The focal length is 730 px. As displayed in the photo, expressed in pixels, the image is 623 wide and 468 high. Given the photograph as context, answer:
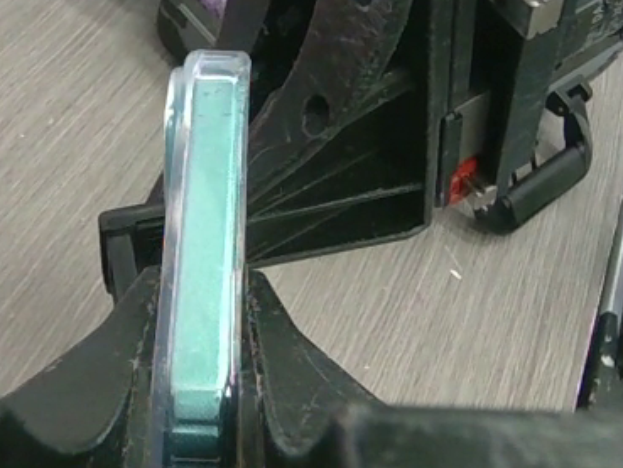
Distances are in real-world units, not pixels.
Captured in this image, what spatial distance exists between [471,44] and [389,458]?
13.0 centimetres

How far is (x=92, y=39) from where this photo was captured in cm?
50.0

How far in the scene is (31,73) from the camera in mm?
468

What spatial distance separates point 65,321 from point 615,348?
13.96 inches

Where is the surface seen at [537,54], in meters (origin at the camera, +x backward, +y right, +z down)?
(-0.153, 0.045, -0.036)

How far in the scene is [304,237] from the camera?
0.203 meters

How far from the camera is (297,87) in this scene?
162 millimetres

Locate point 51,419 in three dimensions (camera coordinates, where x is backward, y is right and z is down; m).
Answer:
(-0.073, -0.027, 0.019)

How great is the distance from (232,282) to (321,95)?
0.229ft

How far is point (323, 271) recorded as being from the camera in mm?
466

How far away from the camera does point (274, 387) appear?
0.086 metres

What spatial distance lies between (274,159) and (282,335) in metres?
0.072

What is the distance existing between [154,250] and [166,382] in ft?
0.340

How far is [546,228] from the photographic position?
1.805 feet

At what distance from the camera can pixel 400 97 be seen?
16.8 centimetres

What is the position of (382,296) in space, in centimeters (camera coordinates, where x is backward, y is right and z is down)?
(-47.2, 4.2, 3.9)

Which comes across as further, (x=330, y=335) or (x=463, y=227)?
(x=463, y=227)

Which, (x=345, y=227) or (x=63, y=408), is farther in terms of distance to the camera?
(x=345, y=227)

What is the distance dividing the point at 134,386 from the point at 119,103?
16.59 inches

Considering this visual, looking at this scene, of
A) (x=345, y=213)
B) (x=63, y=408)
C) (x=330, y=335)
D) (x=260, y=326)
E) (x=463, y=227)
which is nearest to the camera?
(x=63, y=408)

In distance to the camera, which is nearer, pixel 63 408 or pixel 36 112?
pixel 63 408

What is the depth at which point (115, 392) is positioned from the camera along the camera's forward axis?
0.082 meters

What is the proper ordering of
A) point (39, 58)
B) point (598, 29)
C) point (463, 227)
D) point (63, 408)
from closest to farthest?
point (63, 408), point (598, 29), point (39, 58), point (463, 227)
